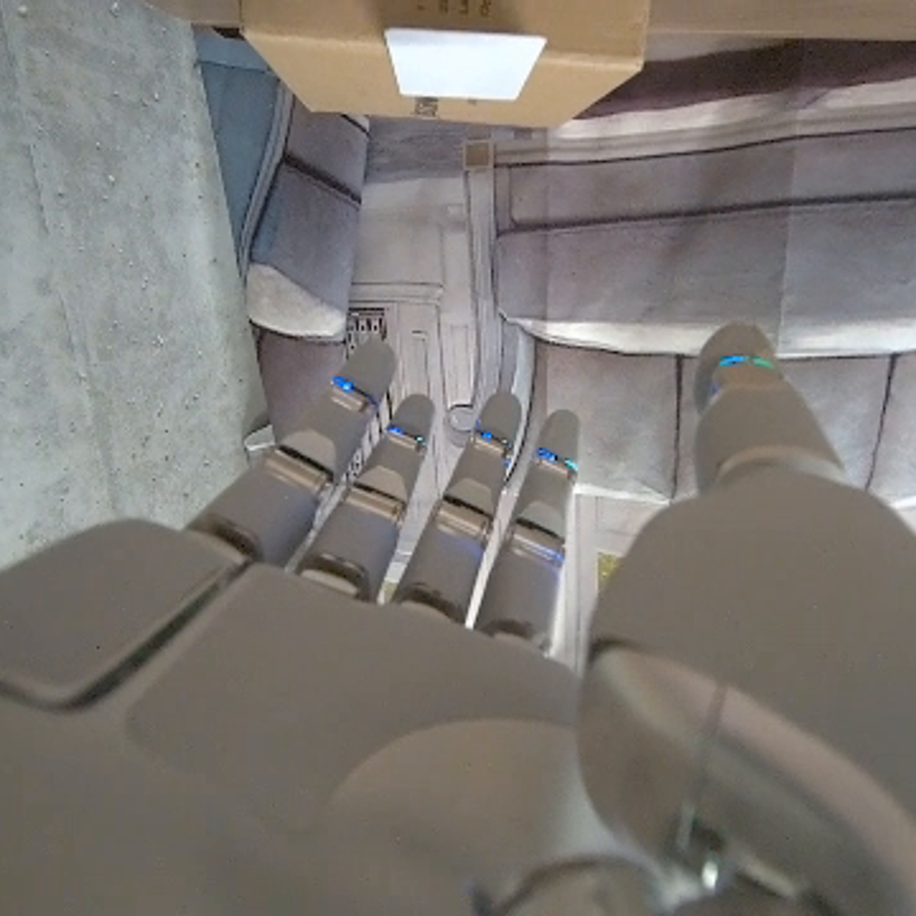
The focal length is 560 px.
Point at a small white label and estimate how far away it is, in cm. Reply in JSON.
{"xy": [451, 64], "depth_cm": 22.4}
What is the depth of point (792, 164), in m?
0.494
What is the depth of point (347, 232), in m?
0.542
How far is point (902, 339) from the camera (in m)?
0.517
